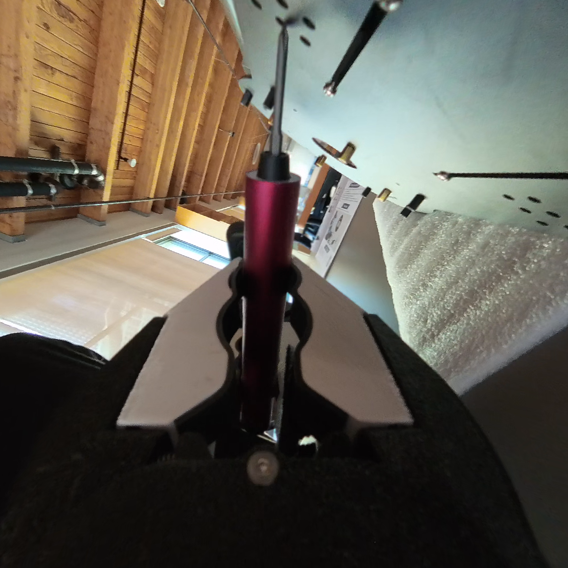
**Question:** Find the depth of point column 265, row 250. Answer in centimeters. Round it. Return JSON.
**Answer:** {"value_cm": 11}

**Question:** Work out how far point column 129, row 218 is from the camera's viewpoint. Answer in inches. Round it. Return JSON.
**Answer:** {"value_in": 173}

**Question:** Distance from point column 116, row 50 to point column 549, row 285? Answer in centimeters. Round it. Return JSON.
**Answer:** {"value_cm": 434}

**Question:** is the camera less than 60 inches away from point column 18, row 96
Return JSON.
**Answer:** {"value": false}

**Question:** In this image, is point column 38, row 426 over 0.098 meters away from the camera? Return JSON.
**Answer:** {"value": true}

